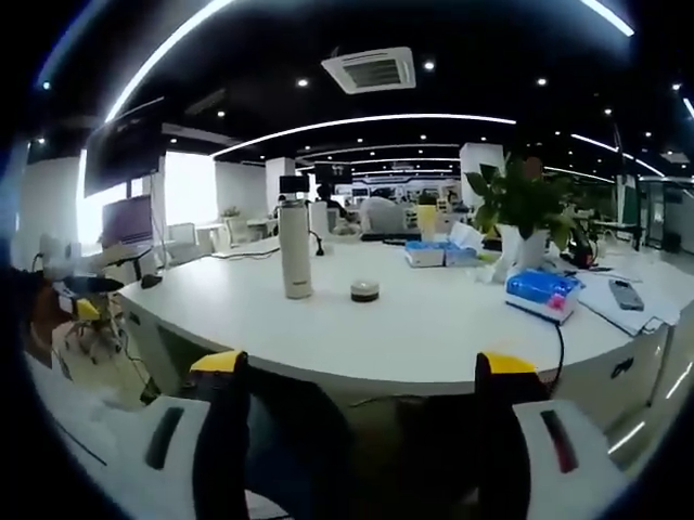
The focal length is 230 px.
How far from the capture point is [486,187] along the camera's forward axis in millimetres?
521

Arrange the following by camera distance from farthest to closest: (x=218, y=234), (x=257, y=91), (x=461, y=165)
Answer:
(x=461, y=165) → (x=218, y=234) → (x=257, y=91)

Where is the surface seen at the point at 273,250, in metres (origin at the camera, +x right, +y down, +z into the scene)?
(-0.406, -0.009, 1.033)

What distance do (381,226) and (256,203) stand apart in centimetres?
471.1

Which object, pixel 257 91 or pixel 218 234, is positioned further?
pixel 218 234

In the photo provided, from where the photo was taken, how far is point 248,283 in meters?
0.58

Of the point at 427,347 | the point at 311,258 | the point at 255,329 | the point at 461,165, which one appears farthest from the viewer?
the point at 461,165

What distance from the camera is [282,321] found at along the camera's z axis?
1.232 ft

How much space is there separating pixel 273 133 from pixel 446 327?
5161 millimetres

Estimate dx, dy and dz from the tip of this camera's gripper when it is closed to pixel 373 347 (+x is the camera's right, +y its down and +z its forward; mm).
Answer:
(8, 75, 169)

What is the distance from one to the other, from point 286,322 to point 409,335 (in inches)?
8.15

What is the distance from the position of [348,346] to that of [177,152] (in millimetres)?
5729

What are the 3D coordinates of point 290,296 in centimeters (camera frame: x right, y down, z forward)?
(-15.0, 9.4, 47.3)

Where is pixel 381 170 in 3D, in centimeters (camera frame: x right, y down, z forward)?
(50.6, -193.0, 513.0)

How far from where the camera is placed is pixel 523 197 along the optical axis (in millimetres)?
456

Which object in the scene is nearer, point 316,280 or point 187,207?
point 316,280

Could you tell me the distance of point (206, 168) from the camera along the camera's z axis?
4421 mm

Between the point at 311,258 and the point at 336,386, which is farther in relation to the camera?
the point at 311,258

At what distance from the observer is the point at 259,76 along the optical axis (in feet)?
7.51

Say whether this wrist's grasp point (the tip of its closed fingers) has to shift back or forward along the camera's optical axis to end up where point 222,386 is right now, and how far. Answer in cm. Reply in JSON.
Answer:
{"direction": "back", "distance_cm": 6.4}

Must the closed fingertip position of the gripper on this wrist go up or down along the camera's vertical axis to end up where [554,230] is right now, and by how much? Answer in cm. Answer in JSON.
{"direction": "up", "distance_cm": 11.9}

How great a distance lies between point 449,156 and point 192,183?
6.19 metres

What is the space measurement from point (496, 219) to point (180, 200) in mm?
5539

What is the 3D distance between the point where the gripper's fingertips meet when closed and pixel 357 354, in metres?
0.17

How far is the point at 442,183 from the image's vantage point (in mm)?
4908

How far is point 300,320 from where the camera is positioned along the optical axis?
0.38 meters

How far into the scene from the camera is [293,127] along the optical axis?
432.3cm
